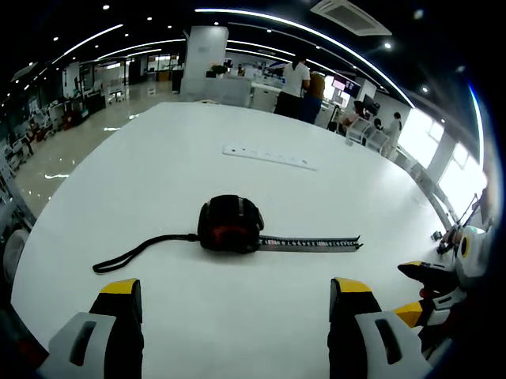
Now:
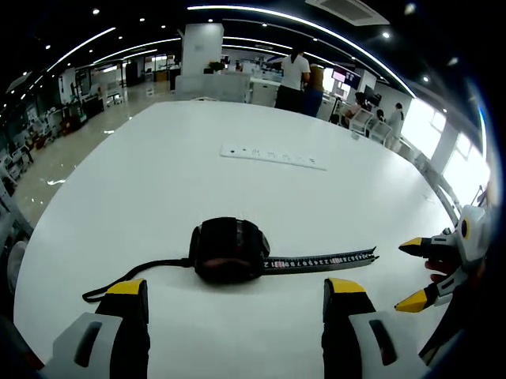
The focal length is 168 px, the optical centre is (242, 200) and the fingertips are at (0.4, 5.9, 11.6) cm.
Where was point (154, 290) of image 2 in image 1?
[163, 261]
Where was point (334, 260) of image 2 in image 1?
[321, 243]
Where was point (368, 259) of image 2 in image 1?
[352, 246]
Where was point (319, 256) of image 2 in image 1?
[307, 238]
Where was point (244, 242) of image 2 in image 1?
[244, 215]
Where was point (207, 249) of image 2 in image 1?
[215, 220]
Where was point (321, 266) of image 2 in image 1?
[308, 247]
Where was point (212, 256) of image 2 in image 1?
[219, 224]
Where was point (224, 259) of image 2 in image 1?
[229, 227]
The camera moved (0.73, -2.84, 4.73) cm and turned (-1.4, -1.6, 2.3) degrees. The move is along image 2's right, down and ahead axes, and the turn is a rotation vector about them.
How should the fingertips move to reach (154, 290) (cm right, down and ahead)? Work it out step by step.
In image 1: (163, 261)
Lens distortion: too large to triangulate
Estimated depth: about 17.2 cm
Right of the camera: about -11.4 cm
Down from the camera: about 11.7 cm
Offset = (right, down, depth) - fingertips = (-11.4, 11.7, 17.2) - (0.4, 5.9, 11.6) = (-11.8, 5.8, 5.6) cm
If I closed now, would that point be between the fingertips? no
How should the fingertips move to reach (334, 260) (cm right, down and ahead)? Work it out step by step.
In image 1: (321, 243)
Lens distortion: too large to triangulate
Estimated depth: about 22.7 cm
Right of the camera: about 14.6 cm
Down from the camera: about 9.6 cm
Offset = (right, down, depth) - fingertips = (14.6, 9.6, 22.7) - (0.4, 5.9, 11.6) = (14.2, 3.7, 11.1) cm
If I closed now, would that point be between the fingertips? no
